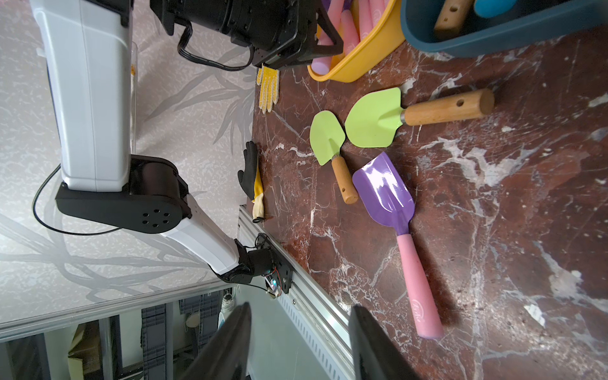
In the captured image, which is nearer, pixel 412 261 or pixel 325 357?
pixel 412 261

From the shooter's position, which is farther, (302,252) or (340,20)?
(302,252)

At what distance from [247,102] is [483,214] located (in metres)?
0.737

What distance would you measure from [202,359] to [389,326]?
1.014ft

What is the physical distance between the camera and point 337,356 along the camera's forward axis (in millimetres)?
381

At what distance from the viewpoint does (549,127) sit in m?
0.181

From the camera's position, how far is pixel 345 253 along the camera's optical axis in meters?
0.372

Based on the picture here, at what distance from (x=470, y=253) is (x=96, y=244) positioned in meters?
0.892

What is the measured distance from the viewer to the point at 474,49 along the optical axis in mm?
192

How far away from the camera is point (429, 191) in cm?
25.9

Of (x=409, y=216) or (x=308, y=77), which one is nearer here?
(x=409, y=216)

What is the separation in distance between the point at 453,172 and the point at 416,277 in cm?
11.6

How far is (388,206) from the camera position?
294 mm

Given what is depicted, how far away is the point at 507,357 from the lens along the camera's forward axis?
0.662 ft

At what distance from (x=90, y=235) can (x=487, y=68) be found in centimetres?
92.3

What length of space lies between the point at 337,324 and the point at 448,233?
24.9cm

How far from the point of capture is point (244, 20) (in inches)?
8.37

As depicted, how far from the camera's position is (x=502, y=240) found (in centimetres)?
20.5

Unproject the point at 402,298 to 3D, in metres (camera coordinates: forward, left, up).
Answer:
(0.286, -0.129, -0.133)

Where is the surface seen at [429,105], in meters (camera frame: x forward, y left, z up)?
(0.233, -0.133, 0.084)

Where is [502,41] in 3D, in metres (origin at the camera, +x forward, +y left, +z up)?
(0.172, -0.153, 0.107)

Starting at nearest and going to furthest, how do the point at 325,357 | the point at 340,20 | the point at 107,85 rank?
1. the point at 107,85
2. the point at 340,20
3. the point at 325,357

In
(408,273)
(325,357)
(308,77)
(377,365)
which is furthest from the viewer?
(308,77)
